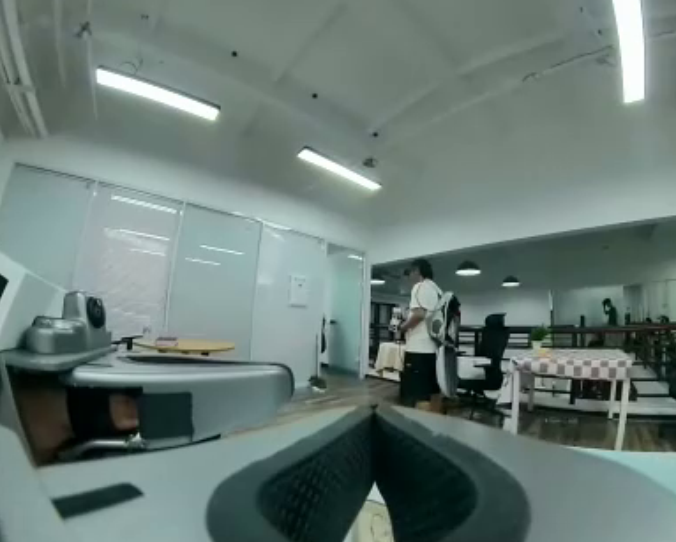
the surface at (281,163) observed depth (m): 3.92
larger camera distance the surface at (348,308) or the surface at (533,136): surface at (348,308)
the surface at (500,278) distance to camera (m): 5.29
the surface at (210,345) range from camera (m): 2.40
